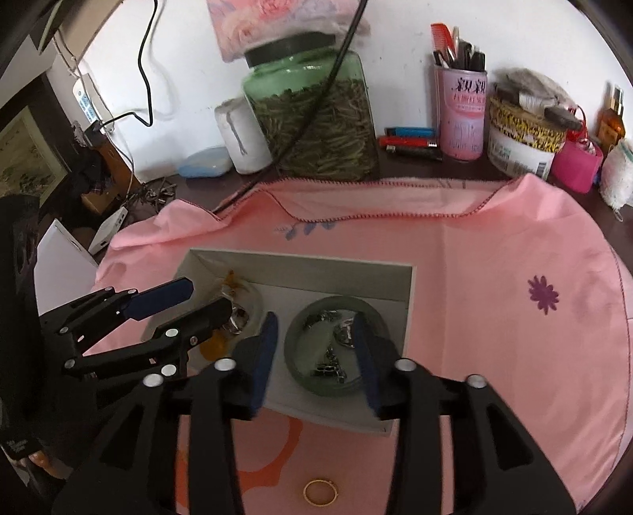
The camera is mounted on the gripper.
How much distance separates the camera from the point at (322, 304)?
Looks like 172 millimeters.

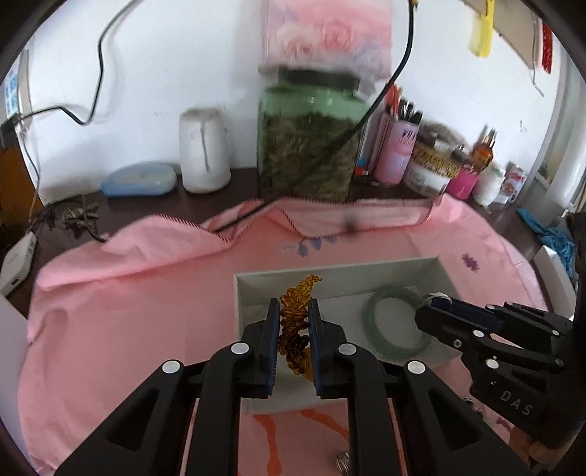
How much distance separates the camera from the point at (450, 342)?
Looks like 101 millimeters.

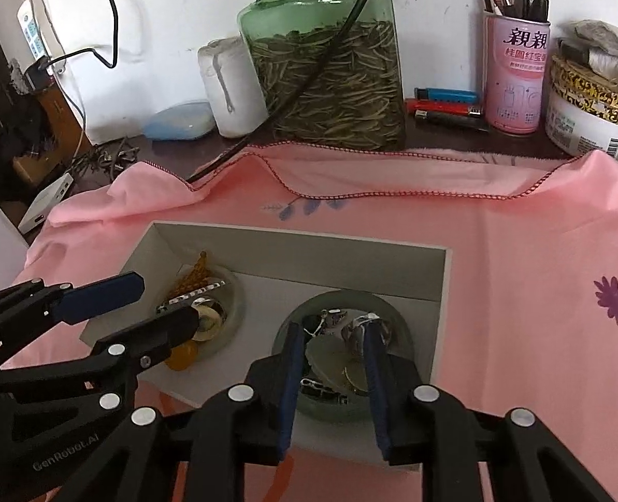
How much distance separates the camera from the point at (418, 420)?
Looks like 66 millimeters.

